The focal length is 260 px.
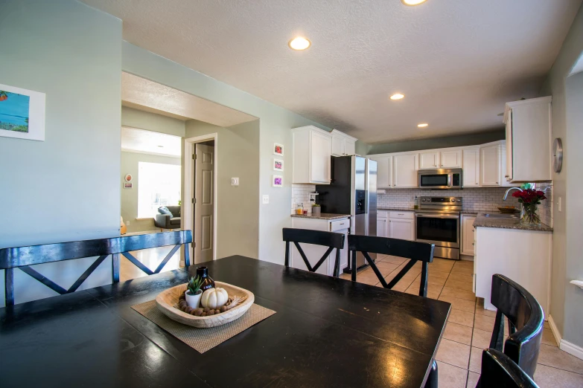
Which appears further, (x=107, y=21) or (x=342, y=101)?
(x=342, y=101)

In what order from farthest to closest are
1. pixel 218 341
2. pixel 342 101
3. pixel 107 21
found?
pixel 342 101
pixel 107 21
pixel 218 341

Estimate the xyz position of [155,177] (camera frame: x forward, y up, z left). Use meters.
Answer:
(8.57, 0.54, 4.43)

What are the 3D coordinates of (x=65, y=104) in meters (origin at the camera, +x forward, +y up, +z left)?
(1.67, 0.57, 1.43)

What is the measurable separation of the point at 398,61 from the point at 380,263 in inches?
133

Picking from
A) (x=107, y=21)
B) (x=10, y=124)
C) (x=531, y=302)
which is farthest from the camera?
(x=107, y=21)

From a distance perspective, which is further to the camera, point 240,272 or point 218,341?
point 240,272

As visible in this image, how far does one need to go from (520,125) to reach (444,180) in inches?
109

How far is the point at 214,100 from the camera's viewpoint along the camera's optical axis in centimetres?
280

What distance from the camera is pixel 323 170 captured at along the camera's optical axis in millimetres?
4133

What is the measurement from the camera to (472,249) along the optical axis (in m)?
4.75

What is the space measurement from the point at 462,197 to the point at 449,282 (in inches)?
98.7

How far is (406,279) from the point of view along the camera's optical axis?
144 inches

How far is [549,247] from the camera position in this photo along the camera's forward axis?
2.47 m

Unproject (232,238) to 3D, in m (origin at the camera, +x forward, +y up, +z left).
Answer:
(3.68, -0.62, 0.82)

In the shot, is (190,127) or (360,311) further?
(190,127)

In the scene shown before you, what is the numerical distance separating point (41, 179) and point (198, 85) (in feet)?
5.16

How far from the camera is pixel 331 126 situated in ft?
15.6

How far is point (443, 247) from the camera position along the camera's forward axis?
508 centimetres

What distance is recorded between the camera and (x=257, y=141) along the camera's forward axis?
3389 millimetres

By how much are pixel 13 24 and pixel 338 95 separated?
278 cm

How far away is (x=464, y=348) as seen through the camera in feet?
6.82

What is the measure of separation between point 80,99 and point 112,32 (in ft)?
1.80
